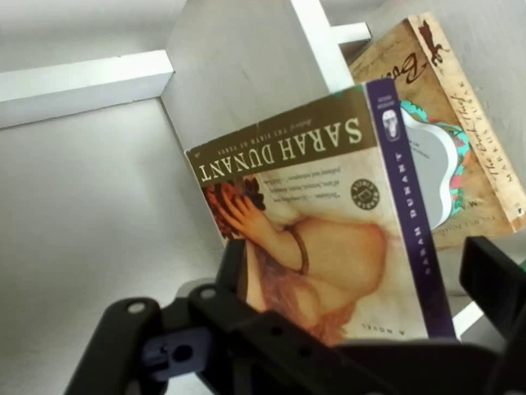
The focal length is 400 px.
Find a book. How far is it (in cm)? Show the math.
Position in the image: (409, 56)
Endpoints: (388, 31), (489, 237)
Size in the image = √((489 − 388)² + (237 − 31)²) = 229 px
Physical size ≈ 19.7 cm
Depth = focal length × physical size ÷ size in the image = 400 × 19.7 ÷ 229 = 34.4 cm
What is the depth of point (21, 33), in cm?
31.0
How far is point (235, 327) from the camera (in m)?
0.09
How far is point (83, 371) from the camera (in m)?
0.09
